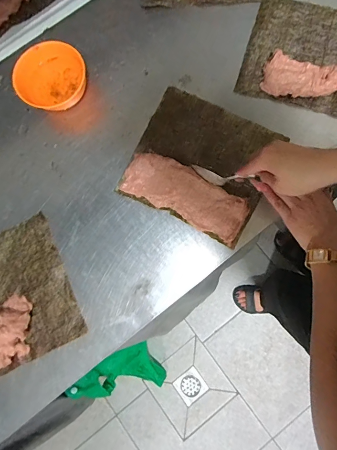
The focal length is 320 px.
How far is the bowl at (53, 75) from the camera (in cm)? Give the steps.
Edges: (11, 75), (86, 75)
Physical span ≈ 11.5 cm
Span in the image = 86 - 11 = 75 px
Depth = focal length × physical span / span in the image = 320 × 11.5 / 75 = 49.1 cm
